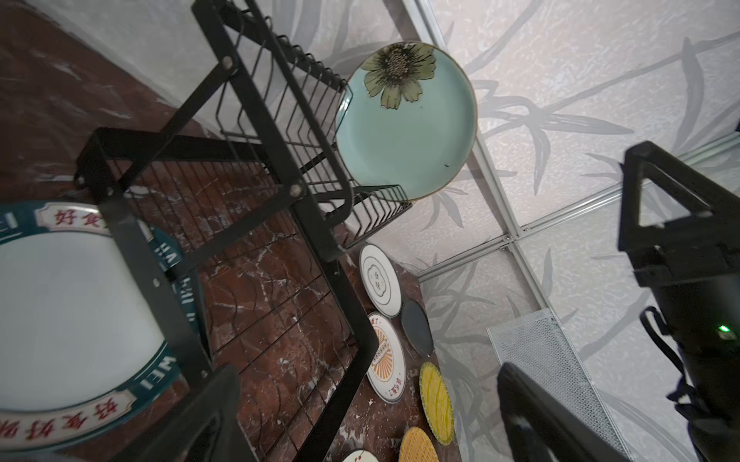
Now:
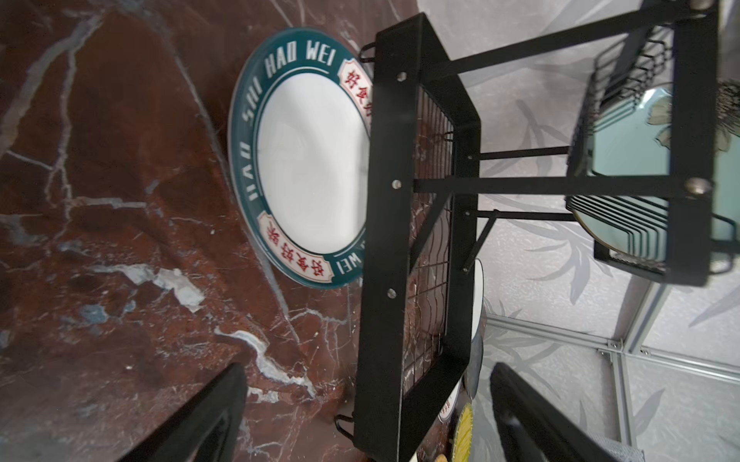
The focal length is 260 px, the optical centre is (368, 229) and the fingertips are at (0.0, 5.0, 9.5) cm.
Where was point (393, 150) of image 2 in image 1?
[139, 254]
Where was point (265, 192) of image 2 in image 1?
out of view
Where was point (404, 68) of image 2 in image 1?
[106, 183]
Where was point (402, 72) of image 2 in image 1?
[107, 187]
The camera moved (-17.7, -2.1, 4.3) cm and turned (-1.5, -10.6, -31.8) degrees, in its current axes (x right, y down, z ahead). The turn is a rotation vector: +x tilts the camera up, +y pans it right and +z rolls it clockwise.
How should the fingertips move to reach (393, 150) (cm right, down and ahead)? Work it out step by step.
Same point in image 1: (139, 254)
Lens distortion: small
Corrected for the turn = (139, 254) rotated by (1.5, 10.6, 31.8) degrees = (230, 148)
Parallax in x = 230 - 393 = -163 px
Pixels from centre = 230 - 368 = -138 px
Depth = (focal length * move right - pixels from centre * move ahead) / parallax = (260 * (-17.7) - (-138) * 4.3) / (-163) = (-4602 - (-593.4)) / (-163) = -4008.6 / (-163) = 24.6 cm
Right of the camera ≈ 2.4 cm
Down from the camera ≈ -7.1 cm
Offset = (right, down, depth) - fingertips = (2.4, -7.1, 24.6) - (0.0, 5.0, 9.5) = (2.4, -12.1, 15.1) cm
If I closed now, would that point be between the fingertips? no
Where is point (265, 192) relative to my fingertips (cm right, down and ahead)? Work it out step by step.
Same point in image 1: out of view, so can't triangulate
Depth by eye ≈ 18.4 cm
Right of the camera = (x - centre x) * depth / focal length = (265 - 368) * 18.4 / 260 = -7.3 cm
Down from the camera = (y - centre y) * depth / focal length = (192 - 229) * 18.4 / 260 = -2.6 cm
Offset = (right, down, depth) - fingertips = (-7.3, -2.6, 18.4) - (0.0, 5.0, 9.5) = (-7.3, -7.6, 8.9) cm
If I closed now, would that point be between the fingertips? no
